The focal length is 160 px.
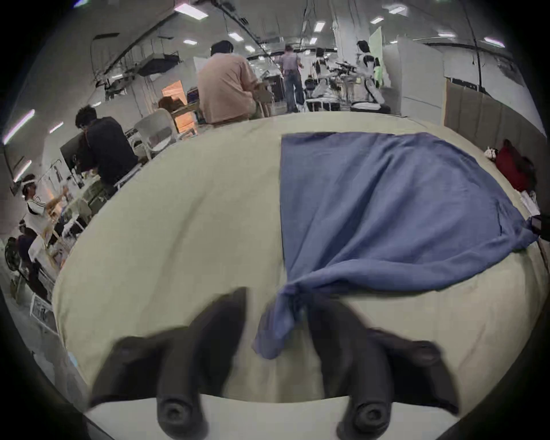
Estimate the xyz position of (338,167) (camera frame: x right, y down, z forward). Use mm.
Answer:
(108, -91, 259)

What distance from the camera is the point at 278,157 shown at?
0.347 meters

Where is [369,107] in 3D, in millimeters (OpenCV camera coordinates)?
(1538, -1855, 1959)

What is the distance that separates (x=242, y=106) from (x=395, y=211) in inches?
52.55

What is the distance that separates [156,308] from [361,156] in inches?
15.81

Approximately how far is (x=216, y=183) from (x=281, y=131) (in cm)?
33.7

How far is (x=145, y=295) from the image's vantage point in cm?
14.7

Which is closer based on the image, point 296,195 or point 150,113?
point 296,195

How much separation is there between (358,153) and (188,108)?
2.009 metres

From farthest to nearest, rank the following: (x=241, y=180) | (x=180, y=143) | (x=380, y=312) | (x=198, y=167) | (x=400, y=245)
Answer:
(x=180, y=143) > (x=198, y=167) > (x=241, y=180) > (x=400, y=245) > (x=380, y=312)

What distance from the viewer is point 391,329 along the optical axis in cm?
9.5

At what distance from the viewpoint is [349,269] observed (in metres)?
0.115

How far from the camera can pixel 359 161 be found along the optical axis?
0.859 ft

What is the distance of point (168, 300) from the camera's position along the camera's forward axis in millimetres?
141

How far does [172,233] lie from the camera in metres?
0.223

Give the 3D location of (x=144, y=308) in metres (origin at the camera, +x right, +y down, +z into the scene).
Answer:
(-0.155, 0.105, 0.134)

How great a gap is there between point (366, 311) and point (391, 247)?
0.073m

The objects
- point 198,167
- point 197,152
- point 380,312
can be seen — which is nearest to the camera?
point 380,312

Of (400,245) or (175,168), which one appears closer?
(400,245)

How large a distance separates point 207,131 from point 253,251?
0.974 metres

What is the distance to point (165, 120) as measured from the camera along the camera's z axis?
102.6 cm

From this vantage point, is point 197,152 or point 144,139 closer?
point 197,152

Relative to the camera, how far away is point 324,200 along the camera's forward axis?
20.9 cm
